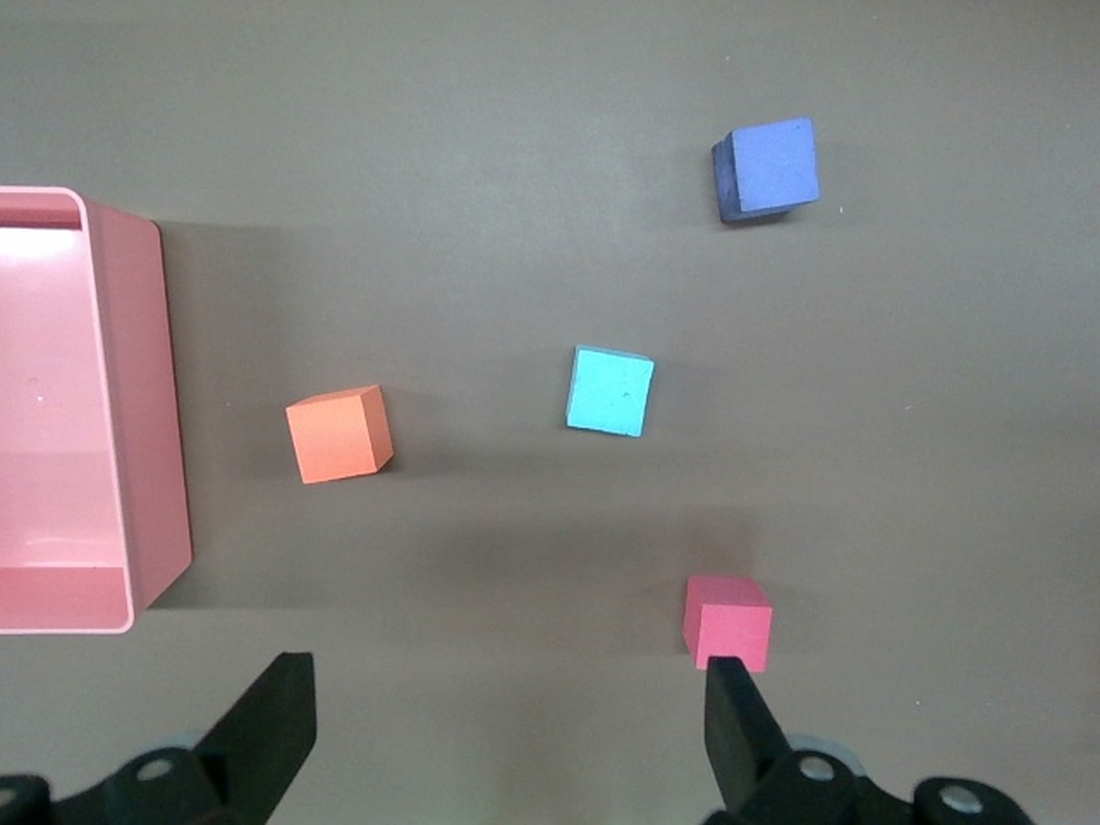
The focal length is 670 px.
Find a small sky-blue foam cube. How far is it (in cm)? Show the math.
Pixel: (609, 394)
Edge pixels: (603, 430), (616, 350)
Size in the image = √((616 - 603)² + (430 - 350)²) = 81 px
Real size ≈ 6.2 cm
Depth = focal length × real size / size in the image = 670 × 6.2 / 81 = 51.3 cm
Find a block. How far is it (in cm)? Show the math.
Pixel: (337, 428)
Edge pixels: (294, 444), (387, 426)
Size in the image = √((387 - 294)² + (444 - 426)²) = 95 px
Real size ≈ 7.4 cm
Depth = focal length × real size / size in the image = 670 × 7.4 / 95 = 52.2 cm
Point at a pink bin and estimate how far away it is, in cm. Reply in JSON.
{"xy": [93, 494], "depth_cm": 58.1}
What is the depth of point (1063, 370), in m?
0.568
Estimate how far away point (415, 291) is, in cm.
55.3
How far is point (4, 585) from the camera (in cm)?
55.8
